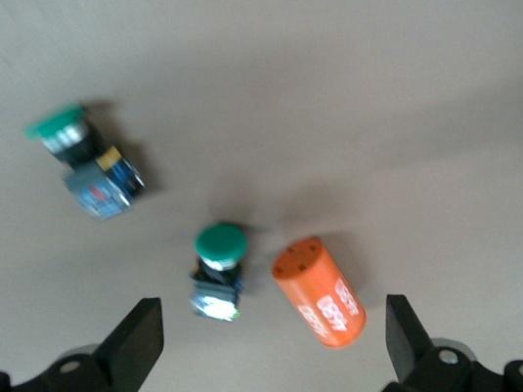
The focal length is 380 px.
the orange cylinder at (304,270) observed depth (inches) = 11.0
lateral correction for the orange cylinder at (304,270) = right
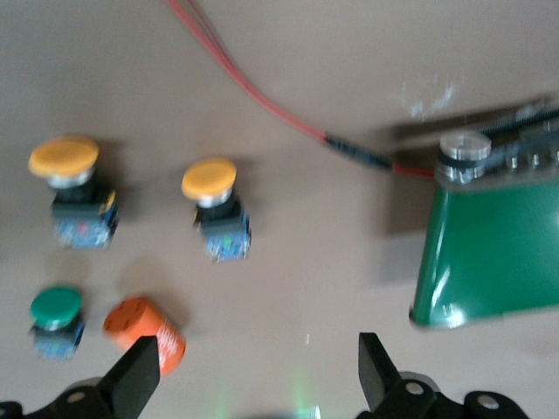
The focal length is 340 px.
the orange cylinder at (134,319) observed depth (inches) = 12.6
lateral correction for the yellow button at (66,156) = left
